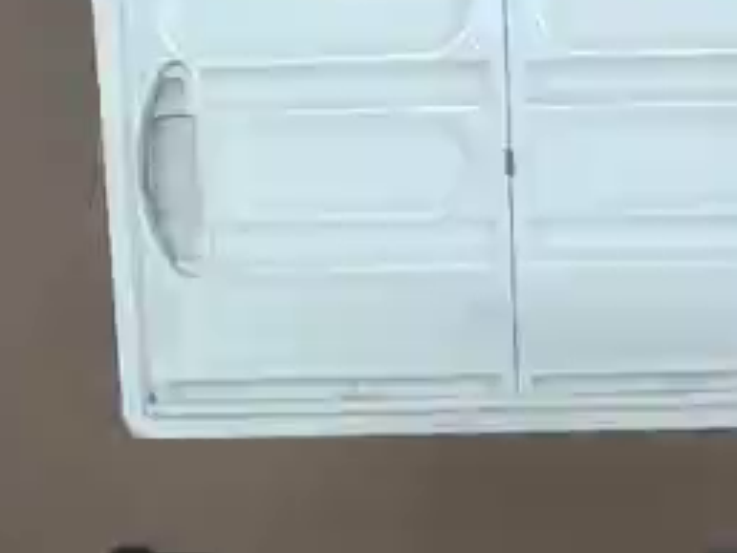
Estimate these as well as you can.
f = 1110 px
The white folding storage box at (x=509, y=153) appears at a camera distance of 57 cm.
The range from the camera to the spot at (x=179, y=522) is 65 cm.
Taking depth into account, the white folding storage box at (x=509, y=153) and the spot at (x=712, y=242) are 12 cm apart.
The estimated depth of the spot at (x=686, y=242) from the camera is 56 cm.
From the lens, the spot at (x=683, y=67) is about 55 cm away.
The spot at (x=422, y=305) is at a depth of 59 cm.
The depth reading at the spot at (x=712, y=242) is 56 cm.
